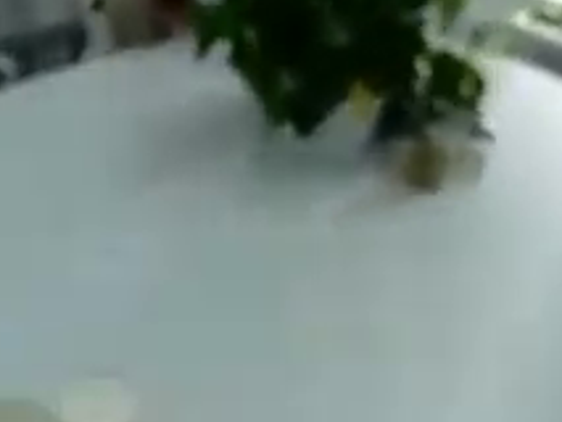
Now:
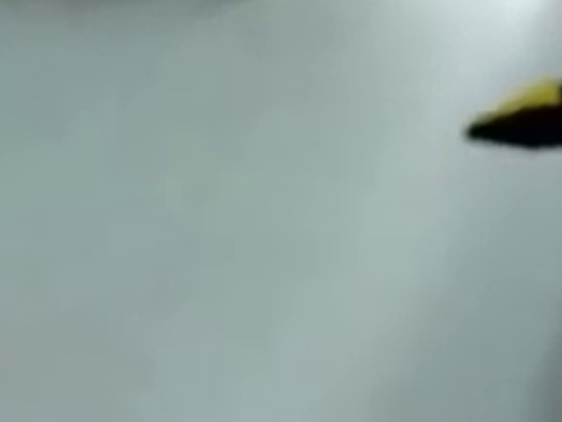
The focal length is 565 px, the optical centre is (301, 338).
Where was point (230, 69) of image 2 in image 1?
[404, 290]
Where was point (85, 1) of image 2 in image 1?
[261, 186]
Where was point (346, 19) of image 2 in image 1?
[493, 238]
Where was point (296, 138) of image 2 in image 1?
[464, 369]
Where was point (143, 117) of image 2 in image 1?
[335, 332]
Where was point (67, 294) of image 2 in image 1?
out of view
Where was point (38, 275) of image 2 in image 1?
out of view
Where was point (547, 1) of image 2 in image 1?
out of view
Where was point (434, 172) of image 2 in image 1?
out of view
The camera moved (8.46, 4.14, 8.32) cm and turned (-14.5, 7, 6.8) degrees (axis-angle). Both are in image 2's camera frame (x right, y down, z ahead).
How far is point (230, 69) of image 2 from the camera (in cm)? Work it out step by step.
Match in image 1: (404, 290)
Lens distortion: too large to triangulate
Estimated depth ≈ 45.8 cm
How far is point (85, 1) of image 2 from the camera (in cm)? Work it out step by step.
Match in image 1: (261, 186)
Lens distortion: too large to triangulate
Estimated depth ≈ 52.0 cm
